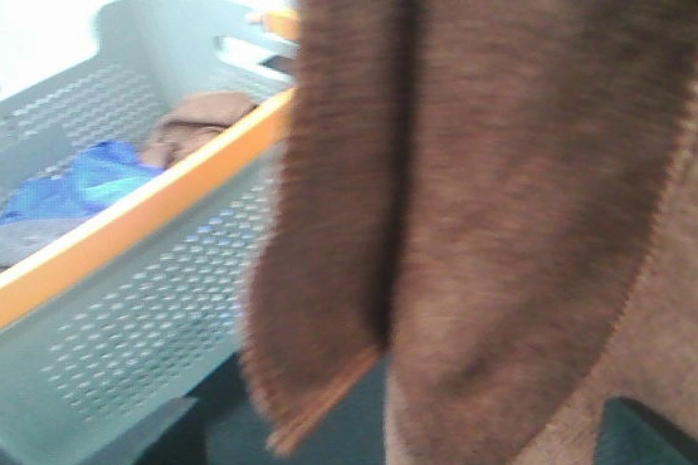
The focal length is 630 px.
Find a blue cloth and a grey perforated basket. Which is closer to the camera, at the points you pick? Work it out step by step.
Blue cloth: at (107, 170), depth ≈ 55.5 cm
Grey perforated basket: at (132, 336), depth ≈ 40.4 cm
Compare the depths: 40.4 < 55.5
Answer: grey perforated basket
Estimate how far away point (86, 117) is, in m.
0.578
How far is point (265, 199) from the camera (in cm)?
44.6
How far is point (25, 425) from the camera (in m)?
0.377
